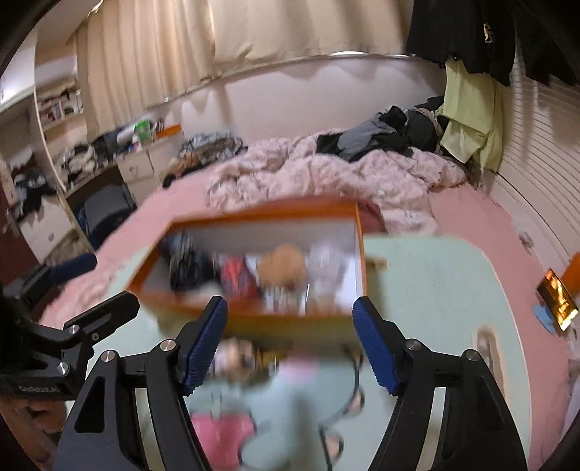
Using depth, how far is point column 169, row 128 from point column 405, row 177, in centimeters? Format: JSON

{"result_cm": 148.8}

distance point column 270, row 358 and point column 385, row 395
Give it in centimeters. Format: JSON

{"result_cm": 10.4}

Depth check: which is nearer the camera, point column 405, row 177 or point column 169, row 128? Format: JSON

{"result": "point column 405, row 177"}

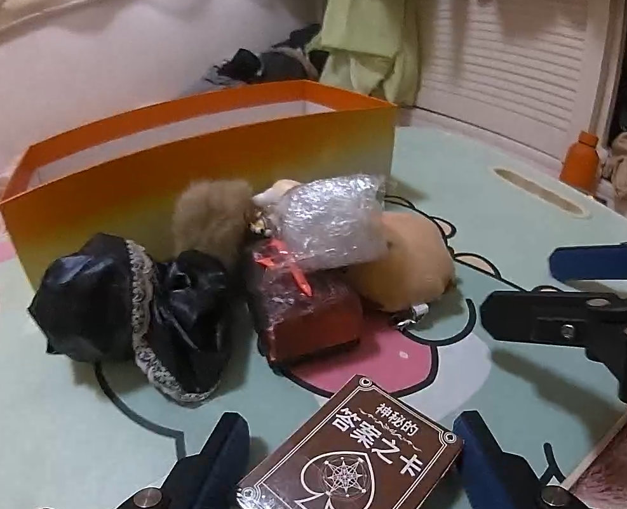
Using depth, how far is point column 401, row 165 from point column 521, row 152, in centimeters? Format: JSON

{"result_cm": 68.0}

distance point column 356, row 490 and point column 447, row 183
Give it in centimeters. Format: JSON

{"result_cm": 25.6}

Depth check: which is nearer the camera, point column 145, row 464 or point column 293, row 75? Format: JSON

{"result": "point column 145, row 464"}

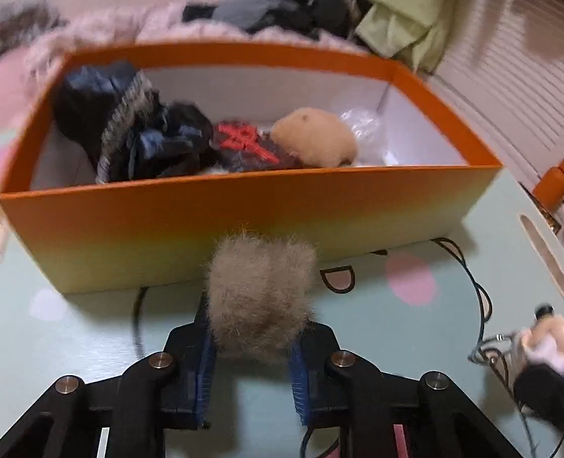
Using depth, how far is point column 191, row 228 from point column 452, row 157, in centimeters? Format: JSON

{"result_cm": 16.6}

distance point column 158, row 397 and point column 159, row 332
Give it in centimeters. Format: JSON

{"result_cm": 5.6}

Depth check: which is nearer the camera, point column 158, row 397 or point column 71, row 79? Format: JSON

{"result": "point column 158, row 397"}

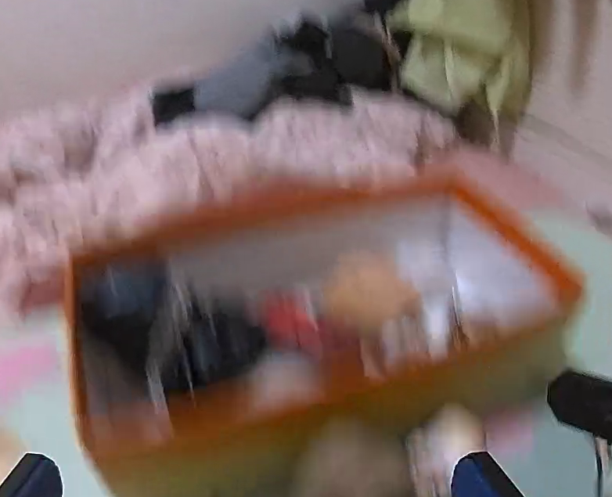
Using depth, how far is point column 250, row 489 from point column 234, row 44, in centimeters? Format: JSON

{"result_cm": 130.8}

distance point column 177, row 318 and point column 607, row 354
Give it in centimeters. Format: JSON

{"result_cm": 25.9}

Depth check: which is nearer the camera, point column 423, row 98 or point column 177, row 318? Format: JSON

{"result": "point column 177, row 318"}

